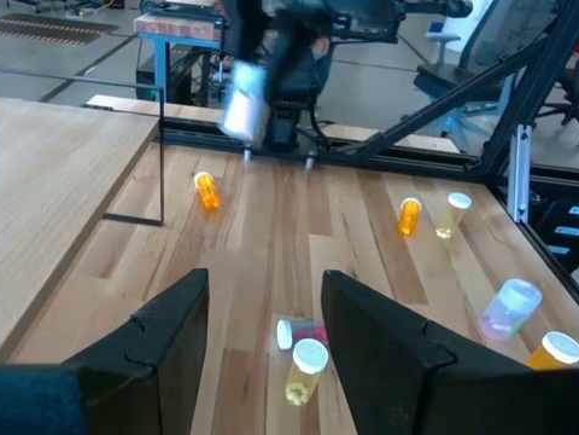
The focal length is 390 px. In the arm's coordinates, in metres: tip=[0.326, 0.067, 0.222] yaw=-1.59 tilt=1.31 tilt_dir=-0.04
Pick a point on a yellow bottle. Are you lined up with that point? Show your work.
Yellow bottle: at (305, 370)
Where the gripper would land if lowered straight down: below the image
Gap right in the image ≈ 0.055 m
Gap up in the image ≈ 0.099 m
Image right, in the arm's axes = (cos(yaw), sin(yaw)) = (cos(-1.59), sin(-1.59)) = (-0.019, -1.000)
Image up, in the arm's axes = (-sin(yaw), cos(yaw)) = (1.000, -0.019)
Move = gap right × image right + gap up × image up = 0.055 × (-0.019, -1.000) + 0.099 × (1.000, -0.019) = (0.098, -0.057) m
Target = tip + move = (0.326, 0.067) + (0.098, -0.057) = (0.424, 0.010) m
Distance to move = √(0.098² + (-0.057)²) = 0.113 m
Lined up (within 0.02 m)? 0.113 ≥ 0.02, so no
